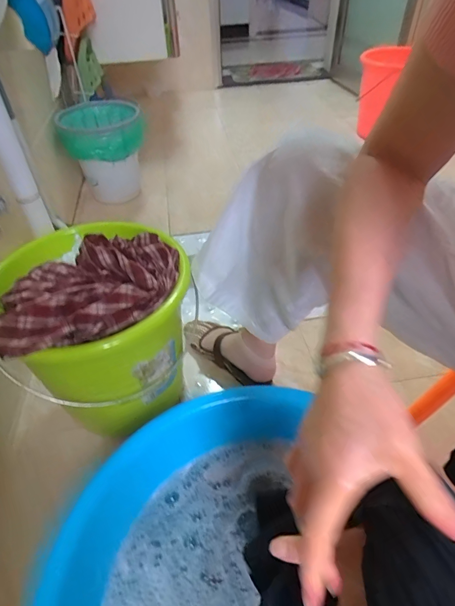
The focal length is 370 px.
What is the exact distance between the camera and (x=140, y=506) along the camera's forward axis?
0.539 metres

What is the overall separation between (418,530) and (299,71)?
2722 mm

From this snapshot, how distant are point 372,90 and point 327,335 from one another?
5.176 ft

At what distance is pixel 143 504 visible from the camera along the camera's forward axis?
0.542m

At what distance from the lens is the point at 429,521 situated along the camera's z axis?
0.221 m

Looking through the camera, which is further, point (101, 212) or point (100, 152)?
point (101, 212)

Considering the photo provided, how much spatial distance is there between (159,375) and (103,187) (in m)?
0.878

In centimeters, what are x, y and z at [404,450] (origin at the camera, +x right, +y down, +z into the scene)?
(11.4, 9.5, 23.7)

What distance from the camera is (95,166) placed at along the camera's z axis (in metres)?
1.166

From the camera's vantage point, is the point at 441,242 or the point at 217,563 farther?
the point at 217,563

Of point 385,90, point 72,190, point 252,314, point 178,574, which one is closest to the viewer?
point 178,574

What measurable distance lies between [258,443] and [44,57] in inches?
38.74

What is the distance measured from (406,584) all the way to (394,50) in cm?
177.9

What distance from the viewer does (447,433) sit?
70.7 cm

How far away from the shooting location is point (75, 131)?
1.108 meters

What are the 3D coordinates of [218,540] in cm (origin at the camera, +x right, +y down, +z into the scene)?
(-1.2, 33.4, 51.5)

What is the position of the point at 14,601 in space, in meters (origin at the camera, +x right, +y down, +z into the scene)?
(-0.313, 0.439, 0.537)

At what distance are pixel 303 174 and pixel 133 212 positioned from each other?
1.079 meters

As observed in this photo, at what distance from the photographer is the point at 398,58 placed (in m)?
1.461

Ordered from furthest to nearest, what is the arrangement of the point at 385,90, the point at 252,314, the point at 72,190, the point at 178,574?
the point at 385,90, the point at 72,190, the point at 252,314, the point at 178,574

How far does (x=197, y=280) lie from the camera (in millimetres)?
602

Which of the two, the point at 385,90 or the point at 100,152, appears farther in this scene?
the point at 385,90

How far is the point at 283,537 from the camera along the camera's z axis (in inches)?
13.32
